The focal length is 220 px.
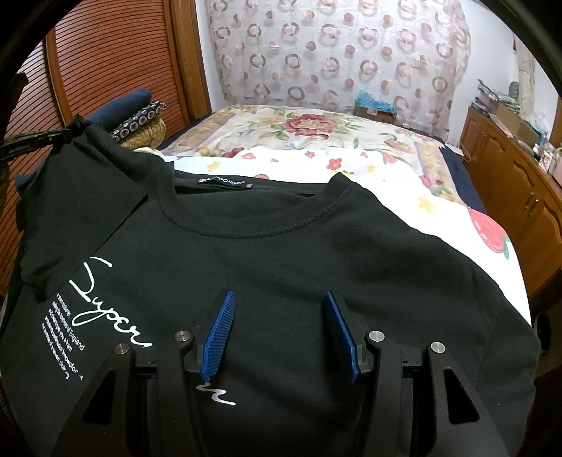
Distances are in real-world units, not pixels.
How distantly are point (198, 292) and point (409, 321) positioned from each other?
0.127 metres

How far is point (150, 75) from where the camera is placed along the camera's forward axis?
2.227ft

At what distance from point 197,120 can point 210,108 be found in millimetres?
1019

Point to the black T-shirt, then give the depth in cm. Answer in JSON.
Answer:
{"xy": [298, 253], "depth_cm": 13.8}

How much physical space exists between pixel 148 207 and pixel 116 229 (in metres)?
0.037

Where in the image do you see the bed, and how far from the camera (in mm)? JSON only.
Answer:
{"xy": [316, 130], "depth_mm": 877}

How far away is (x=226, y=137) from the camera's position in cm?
86.4

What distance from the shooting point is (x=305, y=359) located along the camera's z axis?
3.81 inches

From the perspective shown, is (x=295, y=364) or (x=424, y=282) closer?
(x=295, y=364)

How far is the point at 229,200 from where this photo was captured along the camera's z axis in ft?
0.544

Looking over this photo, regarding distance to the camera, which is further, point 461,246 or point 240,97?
point 240,97

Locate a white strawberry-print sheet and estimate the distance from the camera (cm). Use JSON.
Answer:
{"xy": [456, 211], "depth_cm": 16.7}

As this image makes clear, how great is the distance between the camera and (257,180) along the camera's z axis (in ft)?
0.611

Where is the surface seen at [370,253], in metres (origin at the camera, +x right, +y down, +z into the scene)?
(0.057, 0.009, 0.130)

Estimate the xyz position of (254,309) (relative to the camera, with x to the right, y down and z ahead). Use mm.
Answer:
(-15, 39, 116)

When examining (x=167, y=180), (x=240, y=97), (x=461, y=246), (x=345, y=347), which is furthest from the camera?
(x=240, y=97)

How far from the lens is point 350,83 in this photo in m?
1.350

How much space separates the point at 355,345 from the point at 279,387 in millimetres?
46

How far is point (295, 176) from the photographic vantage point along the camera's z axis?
20.8cm

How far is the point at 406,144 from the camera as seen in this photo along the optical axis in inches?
32.19
